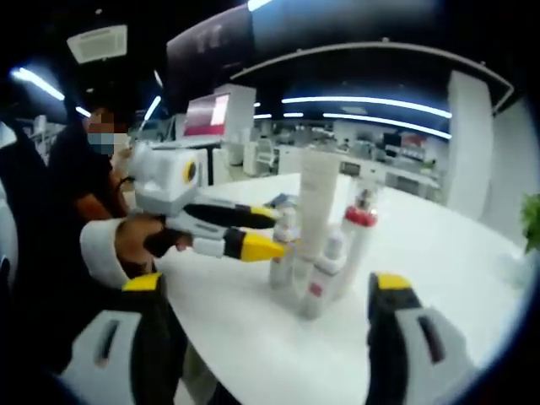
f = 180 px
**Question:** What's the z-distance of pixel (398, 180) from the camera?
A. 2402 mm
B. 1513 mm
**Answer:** A.

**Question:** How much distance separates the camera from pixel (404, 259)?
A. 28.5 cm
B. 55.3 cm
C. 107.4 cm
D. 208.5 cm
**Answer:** A.

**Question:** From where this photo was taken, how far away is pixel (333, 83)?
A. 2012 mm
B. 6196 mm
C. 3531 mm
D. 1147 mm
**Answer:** C.

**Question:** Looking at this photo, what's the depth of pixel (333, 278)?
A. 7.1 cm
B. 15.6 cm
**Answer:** B.

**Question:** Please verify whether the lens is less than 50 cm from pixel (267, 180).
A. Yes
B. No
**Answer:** B.

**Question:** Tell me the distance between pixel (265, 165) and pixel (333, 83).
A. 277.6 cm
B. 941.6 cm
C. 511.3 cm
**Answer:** A.

